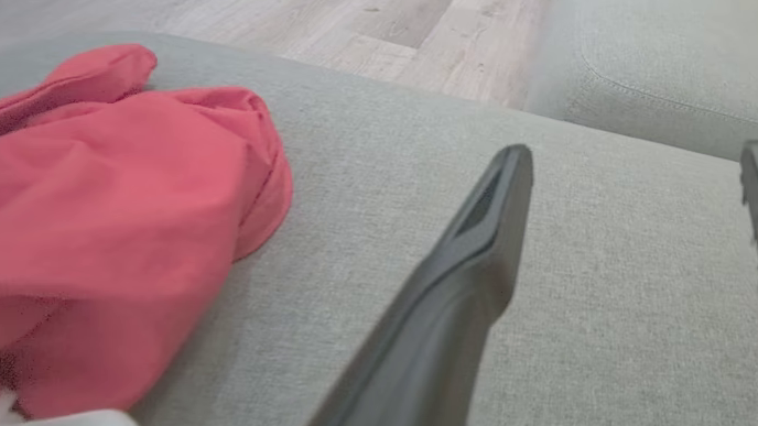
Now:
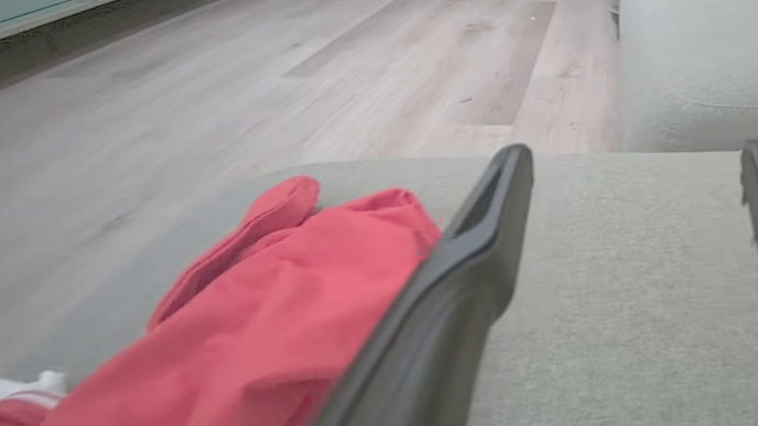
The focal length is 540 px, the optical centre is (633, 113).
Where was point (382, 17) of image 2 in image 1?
out of view
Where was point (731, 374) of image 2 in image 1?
[564, 373]
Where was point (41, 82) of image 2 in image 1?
out of view
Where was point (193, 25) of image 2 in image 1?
out of view
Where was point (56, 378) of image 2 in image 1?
out of view
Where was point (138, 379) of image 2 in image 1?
out of view
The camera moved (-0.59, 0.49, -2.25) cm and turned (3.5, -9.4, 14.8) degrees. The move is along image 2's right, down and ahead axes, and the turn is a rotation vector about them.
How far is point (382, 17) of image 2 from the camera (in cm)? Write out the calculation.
Same point in image 1: out of view, so can't triangulate
Depth ≈ 214.8 cm
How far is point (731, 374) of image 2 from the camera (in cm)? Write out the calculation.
Same point in image 1: (564, 373)
Lens distortion: small
With the camera's turn undone = (564, 373) rotated by (-3.5, 9.4, -14.8) degrees = (727, 413)
Parallax in y = 413 - 374 = 39 px
Pixels from centre = 413 - 113 = 300 px
Depth = (focal length × move down - pixels from centre × move ahead) / parallax = (540 × 0.49 - 300 × (-2.25)) / 39 = (264.6 - (-675)) / 39 = 939.6 / 39 = 24.1 cm
